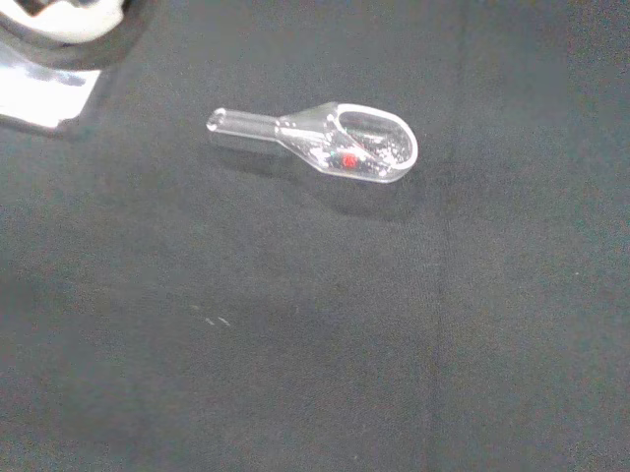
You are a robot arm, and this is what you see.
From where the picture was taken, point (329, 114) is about 309 millimetres away.
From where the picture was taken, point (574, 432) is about 265 millimetres away.
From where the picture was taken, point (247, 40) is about 354 millimetres away.
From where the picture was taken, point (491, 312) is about 288 millimetres away.
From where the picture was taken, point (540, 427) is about 264 millimetres away.
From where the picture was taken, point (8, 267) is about 270 millimetres away.
